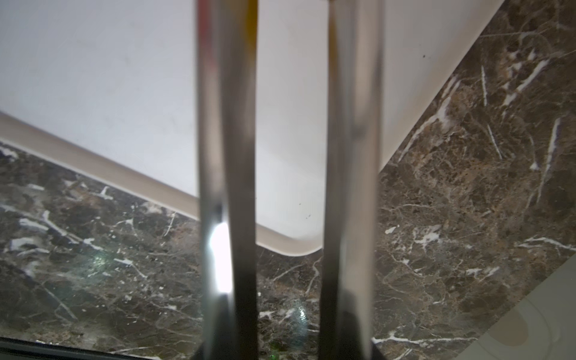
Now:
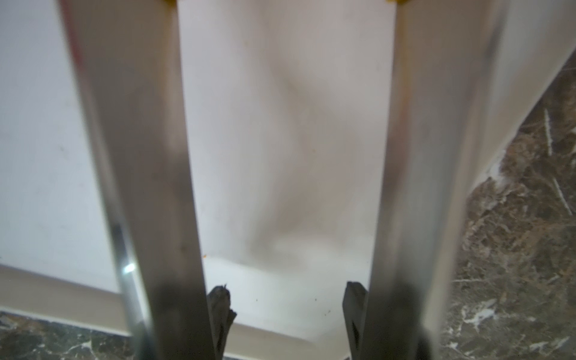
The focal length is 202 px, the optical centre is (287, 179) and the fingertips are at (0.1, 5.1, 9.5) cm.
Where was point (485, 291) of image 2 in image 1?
[432, 217]
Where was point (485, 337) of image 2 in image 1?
[431, 258]
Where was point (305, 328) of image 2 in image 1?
[290, 227]
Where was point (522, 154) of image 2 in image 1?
[463, 102]
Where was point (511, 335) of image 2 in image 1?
[451, 259]
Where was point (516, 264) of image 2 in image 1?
[457, 196]
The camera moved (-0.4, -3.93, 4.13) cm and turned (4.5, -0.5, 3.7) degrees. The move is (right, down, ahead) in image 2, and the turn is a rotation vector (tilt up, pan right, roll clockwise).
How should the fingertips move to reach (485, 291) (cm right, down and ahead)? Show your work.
Same point in image 1: (432, 217)
Lens distortion: small
Corrected for the turn = (432, 217) rotated by (-4.5, 0.5, -3.7) degrees = (440, 224)
Parallax in y = 224 - 291 = -67 px
Pixels from centre = 224 - 179 = 45 px
Depth = (focal length · move down - pixels from centre · move ahead) / parallax = (202 · (-3.93) - 45 · 4.13) / (-67) = (-793.86 - 185.85) / (-67) = -979.71 / (-67) = 14.6 cm
Right of the camera ≈ 14.4 cm
Down from the camera ≈ 7.6 cm
Offset = (right, down, depth) - fingertips = (14.4, 7.6, 14.6) - (0.1, 5.1, 9.5) = (14.3, 2.5, 5.1) cm
Is that point where the fingertips would close? no
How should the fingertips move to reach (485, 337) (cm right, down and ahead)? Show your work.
Same point in image 1: (431, 258)
Lens distortion: small
Corrected for the turn = (431, 258) rotated by (-4.5, 0.5, -3.7) degrees = (444, 267)
Parallax in y = 267 - 337 = -70 px
Pixels from centre = 267 - 179 = 88 px
Depth = (focal length · move down - pixels from centre · move ahead) / parallax = (202 · (-3.93) - 88 · 4.13) / (-70) = (-793.86 - 363.44) / (-70) = -1157.3 / (-70) = 16.5 cm
Right of the camera ≈ 16.3 cm
Down from the camera ≈ 12.1 cm
Offset = (right, down, depth) - fingertips = (16.3, 12.1, 16.5) - (0.1, 5.1, 9.5) = (16.2, 7.0, 7.0) cm
Is that point where the fingertips would close? no
